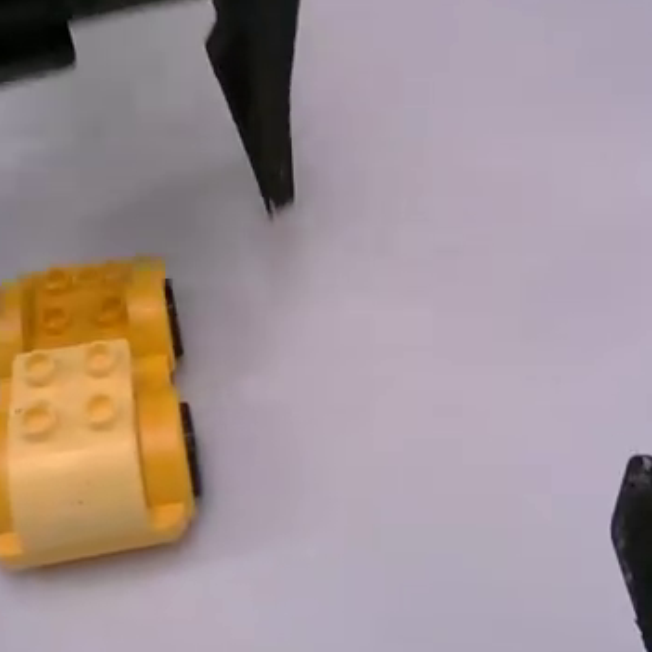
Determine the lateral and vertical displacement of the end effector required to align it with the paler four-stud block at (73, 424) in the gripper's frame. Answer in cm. You'd move 4.7 cm to the left and 5.0 cm down.
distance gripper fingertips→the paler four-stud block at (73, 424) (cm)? 10.0 cm from the fingertips.
